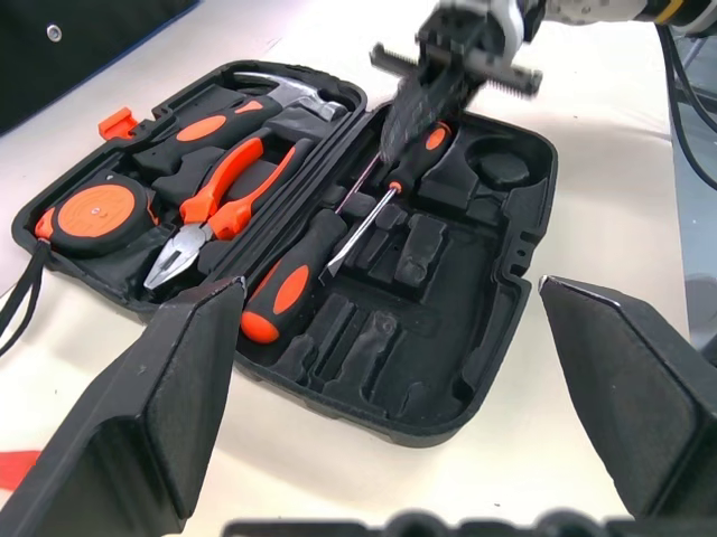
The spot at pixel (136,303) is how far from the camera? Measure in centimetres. 22.5
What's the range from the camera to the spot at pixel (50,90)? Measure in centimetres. 38.6
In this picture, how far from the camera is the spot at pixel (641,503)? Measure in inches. 2.7
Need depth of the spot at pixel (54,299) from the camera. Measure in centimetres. 25.6
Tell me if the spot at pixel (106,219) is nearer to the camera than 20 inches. Yes.
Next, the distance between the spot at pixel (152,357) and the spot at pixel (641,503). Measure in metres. 0.079
